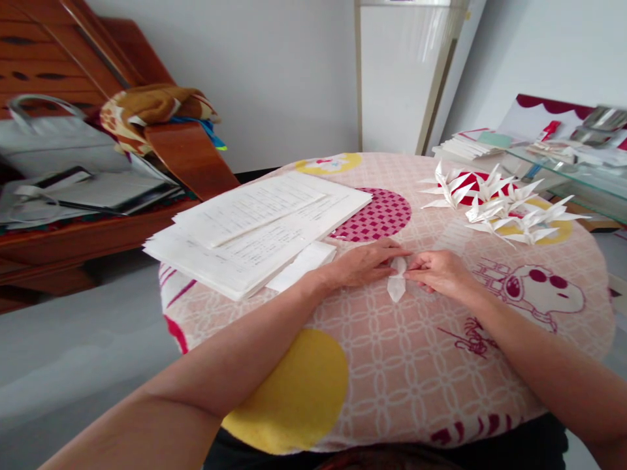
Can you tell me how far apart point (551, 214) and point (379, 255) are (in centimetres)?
40.3

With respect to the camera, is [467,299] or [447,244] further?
[447,244]

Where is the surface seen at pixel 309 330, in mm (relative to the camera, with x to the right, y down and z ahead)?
(-4, 169, 286)

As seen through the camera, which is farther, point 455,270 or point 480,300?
point 455,270

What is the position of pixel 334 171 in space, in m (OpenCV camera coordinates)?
(0.065, -0.242, 0.620)

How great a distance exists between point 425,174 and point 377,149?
1.059 m

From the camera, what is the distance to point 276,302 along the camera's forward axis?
0.265 m

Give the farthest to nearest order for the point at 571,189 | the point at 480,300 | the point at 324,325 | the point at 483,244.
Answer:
the point at 571,189, the point at 483,244, the point at 324,325, the point at 480,300

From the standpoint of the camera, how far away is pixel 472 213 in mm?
367

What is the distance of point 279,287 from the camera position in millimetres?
351

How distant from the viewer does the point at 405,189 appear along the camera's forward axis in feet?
1.645

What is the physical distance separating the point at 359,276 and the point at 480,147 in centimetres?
91.3

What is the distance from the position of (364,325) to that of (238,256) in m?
0.259

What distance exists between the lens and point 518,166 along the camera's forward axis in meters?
0.775

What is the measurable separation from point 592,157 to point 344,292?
3.171 ft

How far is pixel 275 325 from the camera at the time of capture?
0.823 ft

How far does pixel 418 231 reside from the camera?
0.382 m

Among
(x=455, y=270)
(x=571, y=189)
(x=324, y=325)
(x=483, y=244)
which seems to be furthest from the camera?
(x=571, y=189)

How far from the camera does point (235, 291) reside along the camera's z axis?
1.159 ft

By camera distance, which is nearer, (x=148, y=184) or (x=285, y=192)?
(x=285, y=192)

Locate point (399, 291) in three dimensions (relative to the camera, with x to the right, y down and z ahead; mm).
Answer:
(127, 114, 286)

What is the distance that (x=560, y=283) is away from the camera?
22.8 centimetres

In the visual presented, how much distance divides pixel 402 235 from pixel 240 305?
30.7 cm
